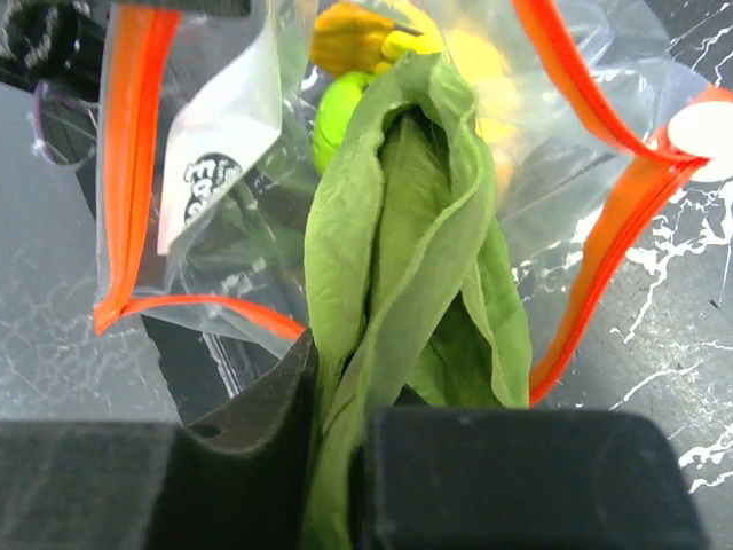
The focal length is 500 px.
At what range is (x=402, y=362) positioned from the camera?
0.10 metres

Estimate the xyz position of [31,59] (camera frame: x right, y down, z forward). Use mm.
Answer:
(-217, -140, 316)

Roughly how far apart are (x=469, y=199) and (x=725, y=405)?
23.9 cm

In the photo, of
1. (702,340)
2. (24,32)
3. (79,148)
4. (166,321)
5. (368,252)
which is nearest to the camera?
(368,252)

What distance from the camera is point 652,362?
27.0 cm

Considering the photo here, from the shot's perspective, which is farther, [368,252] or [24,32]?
[24,32]

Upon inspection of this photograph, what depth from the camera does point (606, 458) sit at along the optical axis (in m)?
0.03

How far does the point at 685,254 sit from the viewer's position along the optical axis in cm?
26.8

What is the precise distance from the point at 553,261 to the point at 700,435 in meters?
0.12

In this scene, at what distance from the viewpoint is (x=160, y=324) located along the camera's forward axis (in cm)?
38.3

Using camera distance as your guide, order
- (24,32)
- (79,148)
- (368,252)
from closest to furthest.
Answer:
(368,252)
(24,32)
(79,148)

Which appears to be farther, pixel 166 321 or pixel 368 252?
pixel 166 321

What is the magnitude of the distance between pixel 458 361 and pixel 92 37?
1.243 ft

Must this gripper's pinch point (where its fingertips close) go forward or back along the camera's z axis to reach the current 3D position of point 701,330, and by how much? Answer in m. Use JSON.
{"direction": "forward", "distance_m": 0.114}

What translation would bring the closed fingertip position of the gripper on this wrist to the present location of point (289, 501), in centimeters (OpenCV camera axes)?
(-0.1, 1.5, -7.6)

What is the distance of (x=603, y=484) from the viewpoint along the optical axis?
3.1 cm

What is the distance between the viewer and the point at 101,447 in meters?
0.03

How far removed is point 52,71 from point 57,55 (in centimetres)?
1.2

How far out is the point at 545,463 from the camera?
32mm

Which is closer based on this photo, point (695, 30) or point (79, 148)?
point (695, 30)

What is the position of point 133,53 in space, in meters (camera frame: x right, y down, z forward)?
(-0.048, -0.046, 0.102)

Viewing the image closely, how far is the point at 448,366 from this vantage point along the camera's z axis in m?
0.13

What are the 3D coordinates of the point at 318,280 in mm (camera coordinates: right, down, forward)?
(-11, 1, 113)

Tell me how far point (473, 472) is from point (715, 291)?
0.29 m

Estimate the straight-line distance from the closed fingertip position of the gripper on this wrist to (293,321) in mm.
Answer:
199

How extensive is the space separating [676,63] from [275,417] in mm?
307

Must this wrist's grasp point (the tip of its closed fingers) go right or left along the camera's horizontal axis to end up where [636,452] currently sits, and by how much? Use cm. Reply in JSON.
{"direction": "right", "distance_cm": 2.8}
